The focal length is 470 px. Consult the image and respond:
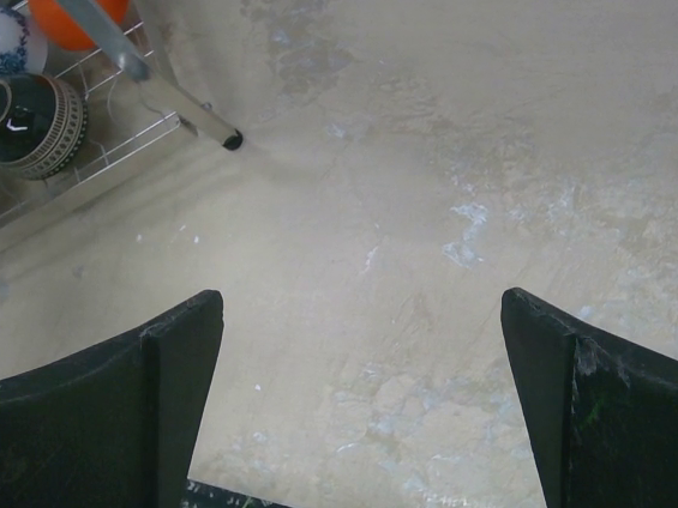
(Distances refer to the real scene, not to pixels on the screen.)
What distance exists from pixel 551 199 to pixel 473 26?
0.188 m

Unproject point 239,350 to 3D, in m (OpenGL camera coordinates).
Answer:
(-0.096, -0.094, -0.464)

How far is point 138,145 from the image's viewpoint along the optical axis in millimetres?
542

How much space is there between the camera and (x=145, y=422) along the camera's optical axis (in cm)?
10.3

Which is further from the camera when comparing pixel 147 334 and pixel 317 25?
pixel 317 25

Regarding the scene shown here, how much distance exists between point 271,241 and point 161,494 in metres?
0.370

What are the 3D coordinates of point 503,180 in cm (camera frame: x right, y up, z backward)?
(14.8, 6.6, -41.4)

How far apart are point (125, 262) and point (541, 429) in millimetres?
495

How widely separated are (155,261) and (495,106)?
14.88 inches

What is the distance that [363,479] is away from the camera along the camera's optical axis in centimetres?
40.9

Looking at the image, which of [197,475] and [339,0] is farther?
[339,0]

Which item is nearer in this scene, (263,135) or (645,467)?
(645,467)

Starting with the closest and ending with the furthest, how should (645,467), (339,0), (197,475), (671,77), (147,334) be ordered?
(645,467) < (147,334) < (671,77) < (197,475) < (339,0)

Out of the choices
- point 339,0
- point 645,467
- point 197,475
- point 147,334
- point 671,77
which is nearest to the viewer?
point 645,467

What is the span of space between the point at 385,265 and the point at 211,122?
0.703 ft

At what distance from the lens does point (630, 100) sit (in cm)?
39.2

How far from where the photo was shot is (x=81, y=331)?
0.523m

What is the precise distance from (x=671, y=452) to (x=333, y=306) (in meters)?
0.384

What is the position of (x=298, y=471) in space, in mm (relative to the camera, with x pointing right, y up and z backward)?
(-36, -196, -428)

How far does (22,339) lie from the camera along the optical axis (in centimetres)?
54.5

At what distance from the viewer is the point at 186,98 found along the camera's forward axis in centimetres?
41.7

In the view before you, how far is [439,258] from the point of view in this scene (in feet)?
1.379

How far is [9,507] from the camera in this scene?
7.0 centimetres
